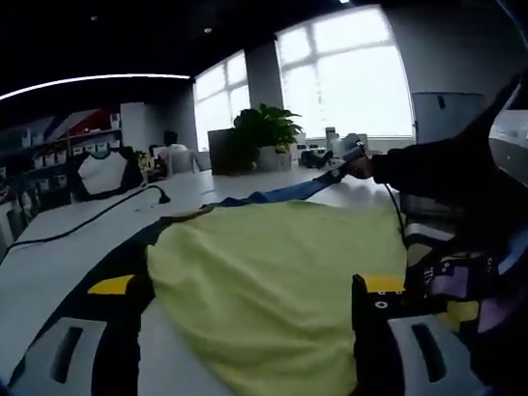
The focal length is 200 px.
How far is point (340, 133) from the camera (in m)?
2.332
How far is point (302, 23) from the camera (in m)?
2.149
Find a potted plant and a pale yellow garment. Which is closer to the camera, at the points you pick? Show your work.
Potted plant: at (265, 131), depth ≈ 102.5 cm
Pale yellow garment: at (252, 279), depth ≈ 19.8 cm
Compare the depths: 19.8 < 102.5
Closer: pale yellow garment
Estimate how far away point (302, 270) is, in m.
0.209
